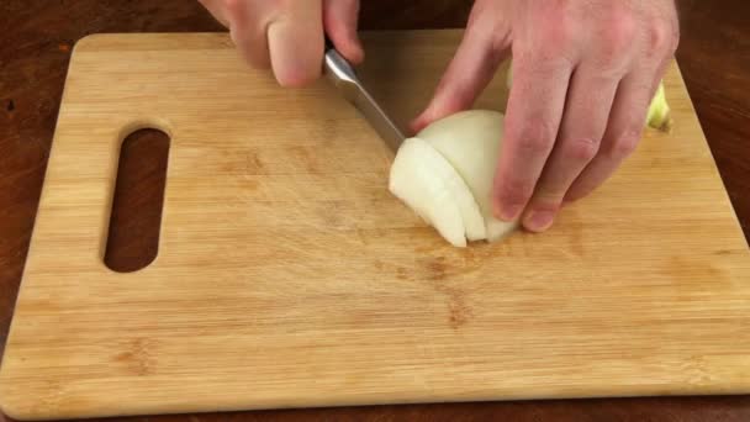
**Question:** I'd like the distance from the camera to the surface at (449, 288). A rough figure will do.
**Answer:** About 592 millimeters

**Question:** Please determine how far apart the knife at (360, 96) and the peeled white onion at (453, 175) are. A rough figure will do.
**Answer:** About 75 millimeters

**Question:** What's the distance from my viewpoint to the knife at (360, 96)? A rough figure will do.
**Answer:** About 627 millimeters

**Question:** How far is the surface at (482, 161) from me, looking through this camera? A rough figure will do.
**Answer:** About 596 millimeters

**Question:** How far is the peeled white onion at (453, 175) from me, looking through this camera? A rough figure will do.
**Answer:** About 597 millimeters

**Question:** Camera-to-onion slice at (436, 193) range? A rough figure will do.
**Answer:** About 593 millimeters

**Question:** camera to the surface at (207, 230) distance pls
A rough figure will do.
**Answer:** About 609 millimeters

